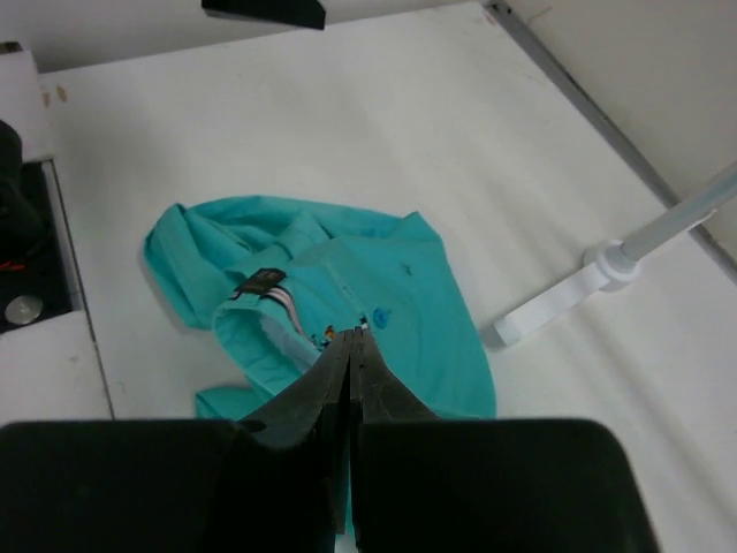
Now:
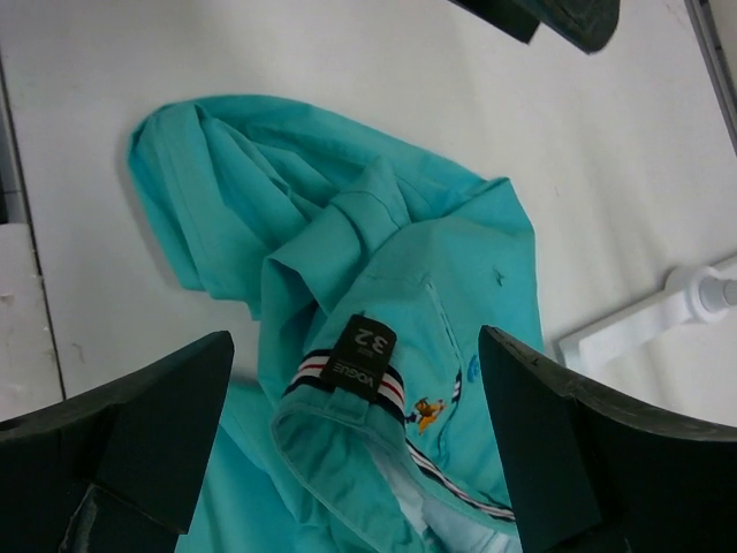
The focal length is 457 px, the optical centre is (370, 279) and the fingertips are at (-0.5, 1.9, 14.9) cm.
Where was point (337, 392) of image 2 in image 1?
[241, 295]
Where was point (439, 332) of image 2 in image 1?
[335, 286]
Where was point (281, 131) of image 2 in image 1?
[244, 217]
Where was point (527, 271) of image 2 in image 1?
[439, 266]
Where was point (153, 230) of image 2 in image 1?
[165, 296]
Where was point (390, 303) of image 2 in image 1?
[291, 266]
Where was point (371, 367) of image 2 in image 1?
[264, 284]
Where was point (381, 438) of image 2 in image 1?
[267, 312]
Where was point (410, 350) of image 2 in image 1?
[304, 288]
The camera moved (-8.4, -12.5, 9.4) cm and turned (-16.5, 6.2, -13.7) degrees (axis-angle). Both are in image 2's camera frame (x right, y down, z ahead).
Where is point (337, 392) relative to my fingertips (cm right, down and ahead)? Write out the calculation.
Match in image 1: (241, 295)
Lens distortion: small
With the camera's turn undone = (241, 295) rotated by (16.5, -6.2, 13.7) degrees = (195, 119)
Shift in y = 119 - 392 = -273 px
Pixels from centre = 119 - 279 = -160 px
Depth = (focal length × move down - pixels from centre × move ahead) / shift = (457 × (-12.5) - (-160) × 9.4) / (-273) = (-5712.5 - (-1504)) / (-273) = -4208.5 / (-273) = 15.4 cm
Right of the camera = (x - centre x) × depth / focal length = (337 - 370) × 15.4 / 457 = -1.1 cm
Down from the camera = (y - centre y) × depth / focal length = (392 - 279) × 15.4 / 457 = 3.8 cm
Offset = (right, down, depth) - fingertips = (-1.1, 3.8, 15.4) - (-0.5, 1.9, 14.9) = (-0.6, 1.9, 0.5) cm
If I closed now, would that point be between the fingertips? maybe
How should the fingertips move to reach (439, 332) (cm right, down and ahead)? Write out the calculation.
Match in image 1: (335, 286)
Lens distortion: small
With the camera's turn undone = (335, 286) rotated by (16.5, -6.2, 13.7) degrees = (298, 136)
Shift in y = 136 - 332 = -196 px
Pixels from centre = 136 - 279 = -143 px
Depth = (focal length × move down - pixels from centre × move ahead) / shift = (457 × (-12.5) - (-143) × 9.4) / (-196) = (-5712.5 - (-1344.2)) / (-196) = -4368.3 / (-196) = 22.3 cm
Right of the camera = (x - centre x) × depth / focal length = (439 - 370) × 22.3 / 457 = 3.4 cm
Down from the camera = (y - centre y) × depth / focal length = (332 - 279) × 22.3 / 457 = 2.6 cm
Offset = (right, down, depth) - fingertips = (3.4, 2.6, 22.3) - (-0.5, 1.9, 14.9) = (3.9, 0.7, 7.4) cm
If I closed now, would that point be between the fingertips? no
